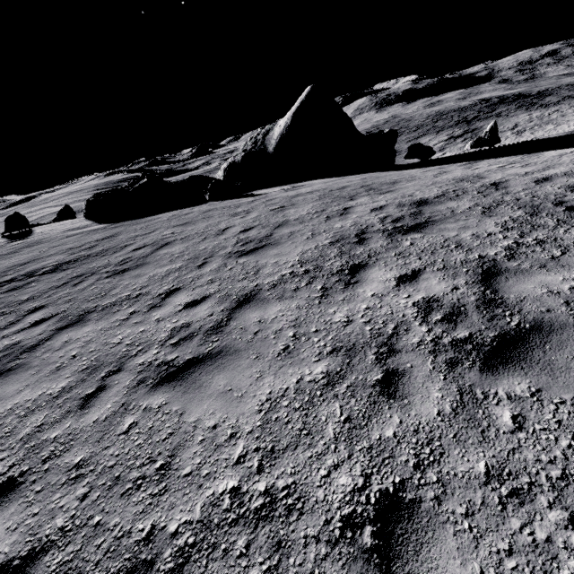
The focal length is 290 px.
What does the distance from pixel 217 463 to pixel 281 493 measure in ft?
2.44

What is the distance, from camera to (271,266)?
257 inches

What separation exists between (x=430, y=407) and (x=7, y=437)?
5.34 m

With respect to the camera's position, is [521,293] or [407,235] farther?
[407,235]

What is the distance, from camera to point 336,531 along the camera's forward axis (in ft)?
7.18

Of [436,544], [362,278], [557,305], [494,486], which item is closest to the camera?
[436,544]

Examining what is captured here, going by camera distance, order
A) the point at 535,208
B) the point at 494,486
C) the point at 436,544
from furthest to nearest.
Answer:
the point at 535,208 > the point at 494,486 > the point at 436,544

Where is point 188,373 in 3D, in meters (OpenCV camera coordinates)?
(-1.40, 1.24, 4.10)

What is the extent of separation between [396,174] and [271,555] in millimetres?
14976

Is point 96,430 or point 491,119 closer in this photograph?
point 96,430

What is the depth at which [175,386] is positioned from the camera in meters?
3.95

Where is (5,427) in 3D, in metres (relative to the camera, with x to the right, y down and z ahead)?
(-3.95, 1.97, 4.03)

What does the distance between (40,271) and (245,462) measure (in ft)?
39.0

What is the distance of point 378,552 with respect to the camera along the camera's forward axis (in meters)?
2.03

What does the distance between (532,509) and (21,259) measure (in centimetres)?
1752

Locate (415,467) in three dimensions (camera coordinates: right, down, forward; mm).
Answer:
(1090, 1531, 2432)

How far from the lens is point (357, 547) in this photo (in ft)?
6.84

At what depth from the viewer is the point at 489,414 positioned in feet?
8.72

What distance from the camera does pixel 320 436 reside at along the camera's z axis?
2.86m

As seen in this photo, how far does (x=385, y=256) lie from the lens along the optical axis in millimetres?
5789

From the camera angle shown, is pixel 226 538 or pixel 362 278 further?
pixel 362 278

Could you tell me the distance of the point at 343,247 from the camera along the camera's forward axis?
6.61m

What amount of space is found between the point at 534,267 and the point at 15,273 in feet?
51.9
